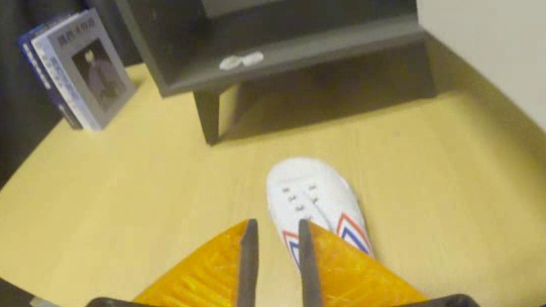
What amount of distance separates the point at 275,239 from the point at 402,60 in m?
0.401

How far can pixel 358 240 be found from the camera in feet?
0.907

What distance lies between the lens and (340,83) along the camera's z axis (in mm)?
512

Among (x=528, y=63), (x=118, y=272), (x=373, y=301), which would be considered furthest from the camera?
(x=118, y=272)

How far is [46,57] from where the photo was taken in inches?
19.05

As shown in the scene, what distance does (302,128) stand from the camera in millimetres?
459

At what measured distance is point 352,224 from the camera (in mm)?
288

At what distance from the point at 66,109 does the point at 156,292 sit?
0.662 meters

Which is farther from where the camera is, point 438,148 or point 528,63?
point 438,148

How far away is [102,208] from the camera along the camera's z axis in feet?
1.430

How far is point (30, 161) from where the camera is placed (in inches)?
23.58

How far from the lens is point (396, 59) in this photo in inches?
20.64

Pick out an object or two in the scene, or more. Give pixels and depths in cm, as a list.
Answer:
- grey shoe cabinet (157,20): 37.0 cm
- small white sticker (246,61): 39.5 cm
- book (82,68): 55.2 cm

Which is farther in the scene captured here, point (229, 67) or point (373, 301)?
point (229, 67)

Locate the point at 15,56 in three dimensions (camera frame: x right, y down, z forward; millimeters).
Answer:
(-648, -233, 604)

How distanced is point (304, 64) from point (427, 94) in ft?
0.657

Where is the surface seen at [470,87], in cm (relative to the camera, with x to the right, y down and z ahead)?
(30.2, -10.3, 43.1)

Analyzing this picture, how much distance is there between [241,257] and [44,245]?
1.463ft
